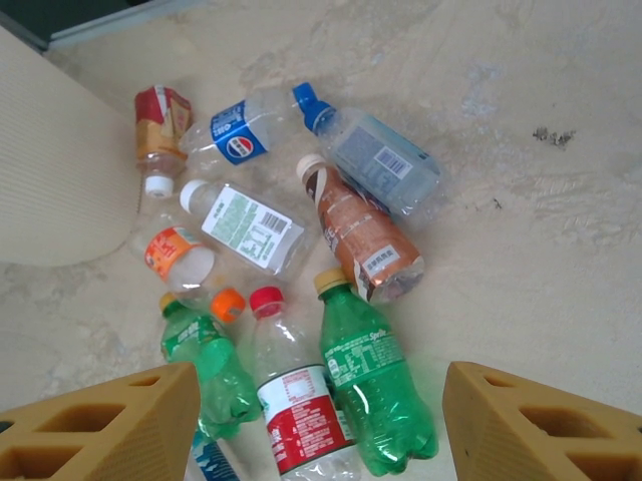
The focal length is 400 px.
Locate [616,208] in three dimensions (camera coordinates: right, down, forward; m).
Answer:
(0.233, -0.023, 0.306)

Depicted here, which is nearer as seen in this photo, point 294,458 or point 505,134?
point 294,458

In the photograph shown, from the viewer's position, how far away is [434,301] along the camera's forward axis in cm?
34.2

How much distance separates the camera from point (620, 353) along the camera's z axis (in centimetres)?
28.3

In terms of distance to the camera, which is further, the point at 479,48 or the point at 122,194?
the point at 122,194

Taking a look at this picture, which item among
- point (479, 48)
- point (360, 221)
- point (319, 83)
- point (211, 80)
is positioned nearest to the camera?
point (360, 221)

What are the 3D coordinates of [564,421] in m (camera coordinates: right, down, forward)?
(0.044, 0.033, 0.071)

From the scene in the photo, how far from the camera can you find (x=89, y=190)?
1.443 ft

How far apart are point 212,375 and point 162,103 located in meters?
0.32

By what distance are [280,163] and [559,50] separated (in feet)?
0.94

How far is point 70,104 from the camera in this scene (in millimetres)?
444

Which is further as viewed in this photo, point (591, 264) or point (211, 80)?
point (211, 80)

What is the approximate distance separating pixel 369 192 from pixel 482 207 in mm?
99

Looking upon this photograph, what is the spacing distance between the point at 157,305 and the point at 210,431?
182 millimetres

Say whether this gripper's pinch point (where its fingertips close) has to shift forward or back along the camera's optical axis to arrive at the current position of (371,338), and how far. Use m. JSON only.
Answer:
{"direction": "forward", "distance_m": 0.206}

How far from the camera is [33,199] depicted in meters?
0.38

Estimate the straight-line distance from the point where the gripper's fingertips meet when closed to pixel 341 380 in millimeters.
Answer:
218

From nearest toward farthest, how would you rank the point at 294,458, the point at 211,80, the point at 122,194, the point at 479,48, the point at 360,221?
1. the point at 294,458
2. the point at 360,221
3. the point at 479,48
4. the point at 122,194
5. the point at 211,80

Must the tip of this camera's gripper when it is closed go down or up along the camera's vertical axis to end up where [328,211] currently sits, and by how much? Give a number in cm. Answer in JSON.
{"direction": "up", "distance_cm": 5.7}

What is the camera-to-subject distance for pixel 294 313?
1.279 feet

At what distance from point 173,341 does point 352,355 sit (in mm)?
178

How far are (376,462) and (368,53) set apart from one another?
0.40 metres

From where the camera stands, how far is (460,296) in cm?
33.5

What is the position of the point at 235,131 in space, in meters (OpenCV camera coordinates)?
(-0.086, -0.110, 0.407)

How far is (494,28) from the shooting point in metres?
0.38

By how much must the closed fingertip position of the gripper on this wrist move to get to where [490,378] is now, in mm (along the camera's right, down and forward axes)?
(35, -5, -12)

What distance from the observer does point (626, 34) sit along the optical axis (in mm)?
335
